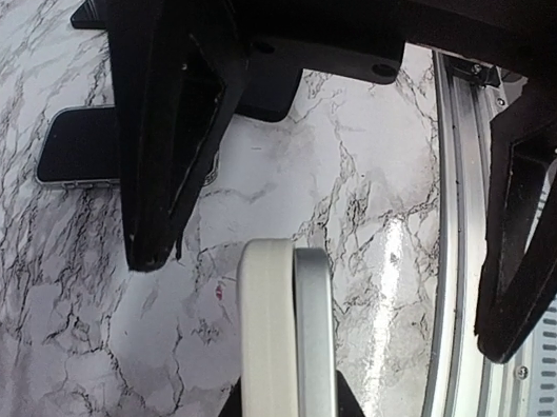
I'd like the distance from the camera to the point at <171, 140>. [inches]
About 3.0 inches
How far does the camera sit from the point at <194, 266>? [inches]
About 8.9 inches
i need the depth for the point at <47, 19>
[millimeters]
About 344 millimeters
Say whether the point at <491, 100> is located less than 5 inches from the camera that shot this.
No
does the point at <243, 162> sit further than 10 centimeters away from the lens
Yes
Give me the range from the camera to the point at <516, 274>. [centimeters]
About 7.0 centimeters
